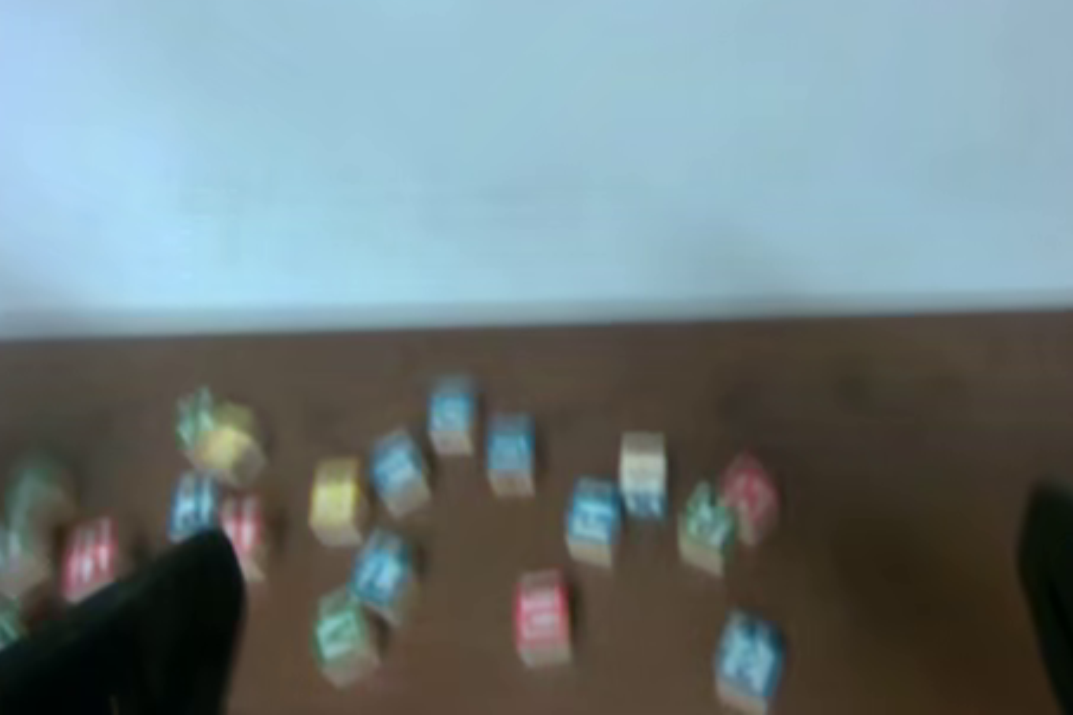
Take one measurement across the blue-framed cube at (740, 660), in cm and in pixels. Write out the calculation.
Physical size: about 3.5 cm
Edge pixels: (717, 653), (780, 674)
Size in pixels = sqrt((780 - 717)^2 + (674 - 653)^2) = 66 px
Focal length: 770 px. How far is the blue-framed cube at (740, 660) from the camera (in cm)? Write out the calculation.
Depth = focal length * physical size / size in pixels = 770 * 3.5 / 66 = 40.8 cm
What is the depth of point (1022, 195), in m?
0.571
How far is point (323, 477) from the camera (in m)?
0.577
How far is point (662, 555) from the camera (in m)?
0.509
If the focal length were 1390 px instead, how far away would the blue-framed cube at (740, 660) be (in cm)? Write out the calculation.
Depth = focal length * physical size / size in pixels = 1390 * 3.5 / 66 = 73.7 cm
